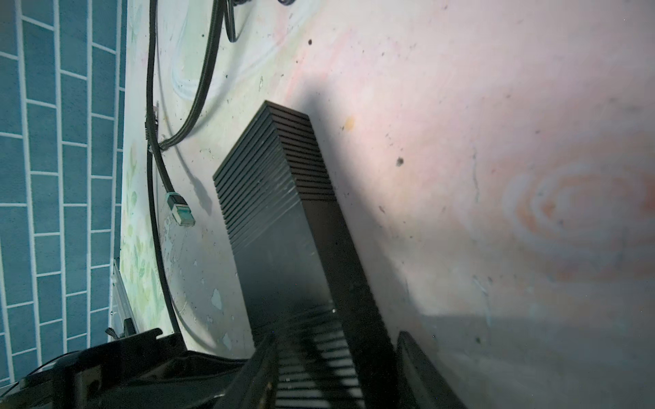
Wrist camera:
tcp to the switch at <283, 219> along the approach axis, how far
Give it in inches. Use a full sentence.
Along the gripper's pointing direction, the switch at <283, 219> lies ahead of the fingertips by 1.1 in.
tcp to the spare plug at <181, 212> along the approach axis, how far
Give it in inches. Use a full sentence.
Along the gripper's pointing direction, the spare plug at <181, 212> lies ahead of the fingertips by 4.9 in.
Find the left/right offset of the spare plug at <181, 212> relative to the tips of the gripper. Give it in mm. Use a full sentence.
Lining my fingers up with the spare plug at <181, 212> takes a sideways move of 133 mm left.
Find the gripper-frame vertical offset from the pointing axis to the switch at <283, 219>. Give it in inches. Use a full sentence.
The up/down move of the end effector in its own frame that lines it up with the switch at <283, 219> is 1.6 in up.
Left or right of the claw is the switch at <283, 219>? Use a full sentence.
From the hand's current position, the switch at <283, 219> is to the left.
